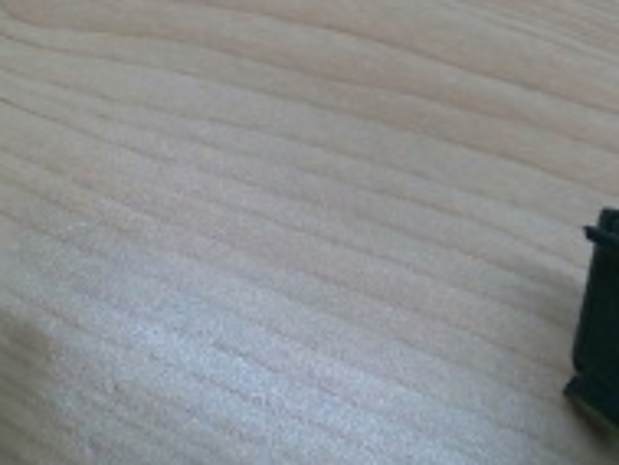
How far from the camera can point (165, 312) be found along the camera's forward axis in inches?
4.20

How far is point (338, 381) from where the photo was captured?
10.4cm

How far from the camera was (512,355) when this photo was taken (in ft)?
0.350

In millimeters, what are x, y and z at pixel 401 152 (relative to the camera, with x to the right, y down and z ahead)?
(15, -13, 120)

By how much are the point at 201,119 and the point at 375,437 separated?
2.30 inches

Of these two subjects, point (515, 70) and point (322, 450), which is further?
point (515, 70)

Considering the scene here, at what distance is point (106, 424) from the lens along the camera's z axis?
0.099 m

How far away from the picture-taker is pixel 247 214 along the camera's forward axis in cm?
11.4

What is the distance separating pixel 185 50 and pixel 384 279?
5.5 centimetres

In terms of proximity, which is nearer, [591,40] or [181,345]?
[181,345]

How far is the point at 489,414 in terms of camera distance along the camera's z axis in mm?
103

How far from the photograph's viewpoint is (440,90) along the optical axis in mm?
125

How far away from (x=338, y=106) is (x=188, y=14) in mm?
34

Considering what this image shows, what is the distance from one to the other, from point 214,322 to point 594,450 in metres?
0.054

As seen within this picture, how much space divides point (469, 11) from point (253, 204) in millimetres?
55

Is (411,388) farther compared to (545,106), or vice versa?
(545,106)

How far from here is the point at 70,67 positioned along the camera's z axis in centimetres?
12.5

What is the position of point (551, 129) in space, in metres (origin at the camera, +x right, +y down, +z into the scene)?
(0.039, -0.017, 0.123)

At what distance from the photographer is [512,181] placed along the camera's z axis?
0.118 m

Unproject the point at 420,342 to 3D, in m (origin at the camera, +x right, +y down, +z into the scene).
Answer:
(0.016, 0.016, 0.107)
